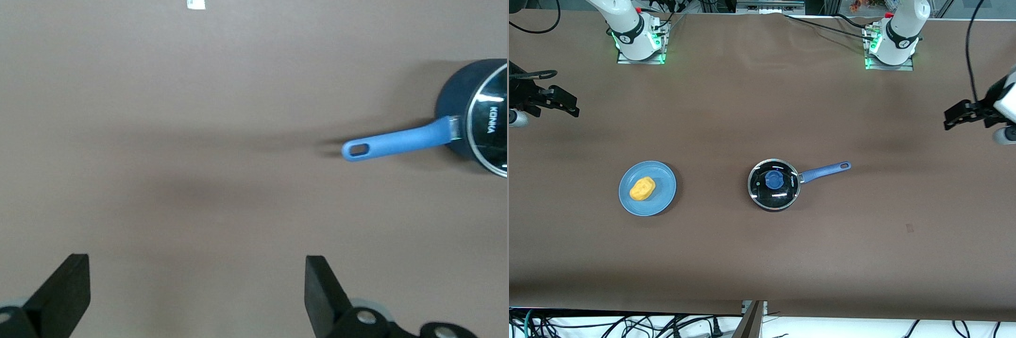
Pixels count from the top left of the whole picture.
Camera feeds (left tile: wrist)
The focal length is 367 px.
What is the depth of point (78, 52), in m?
0.56
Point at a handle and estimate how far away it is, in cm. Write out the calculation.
Position in the image: (399, 143)
Endpoints: (399, 130), (404, 152)
Span in pixels = sqrt((404 - 399)^2 + (152 - 130)^2) = 23 px
Actual span ≈ 3.0 cm
Distance = focal length * actual span / span in pixels = 367 * 3.0 / 23 = 47.9 cm
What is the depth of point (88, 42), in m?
0.55
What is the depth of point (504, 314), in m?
0.63
